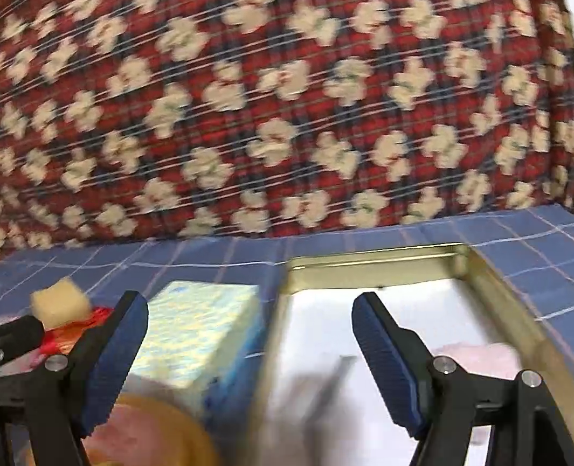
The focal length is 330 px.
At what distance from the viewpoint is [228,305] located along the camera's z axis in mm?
262

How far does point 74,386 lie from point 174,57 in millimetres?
479

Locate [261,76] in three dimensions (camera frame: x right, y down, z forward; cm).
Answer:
(-3.4, -22.5, 44.1)

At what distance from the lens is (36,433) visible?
0.045 meters

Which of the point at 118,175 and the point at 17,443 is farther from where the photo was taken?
the point at 118,175

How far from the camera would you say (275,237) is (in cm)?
53.6

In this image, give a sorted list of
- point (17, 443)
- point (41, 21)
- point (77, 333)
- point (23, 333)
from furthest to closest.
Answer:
point (41, 21) → point (77, 333) → point (17, 443) → point (23, 333)

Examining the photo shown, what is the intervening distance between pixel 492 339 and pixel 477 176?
1.155 ft

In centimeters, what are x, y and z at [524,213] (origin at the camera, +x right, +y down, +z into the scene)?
(43.3, -2.6, 48.7)

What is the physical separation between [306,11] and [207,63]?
168 millimetres

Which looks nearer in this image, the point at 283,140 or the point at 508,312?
the point at 508,312

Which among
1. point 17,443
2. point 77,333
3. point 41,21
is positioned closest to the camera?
point 17,443

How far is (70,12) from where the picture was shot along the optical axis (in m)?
0.395

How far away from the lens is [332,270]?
1.125 ft

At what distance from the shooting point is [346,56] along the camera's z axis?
0.434 meters

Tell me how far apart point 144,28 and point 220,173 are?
265 millimetres

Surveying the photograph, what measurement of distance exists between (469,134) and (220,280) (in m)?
0.450

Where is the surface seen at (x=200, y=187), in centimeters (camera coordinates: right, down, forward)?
(-13.7, -7.1, 51.1)

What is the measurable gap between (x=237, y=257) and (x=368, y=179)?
0.780 feet

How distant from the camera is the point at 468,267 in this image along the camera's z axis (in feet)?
1.026

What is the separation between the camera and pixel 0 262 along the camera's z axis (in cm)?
51.2

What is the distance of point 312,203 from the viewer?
0.531 metres

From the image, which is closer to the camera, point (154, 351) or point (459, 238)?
point (154, 351)
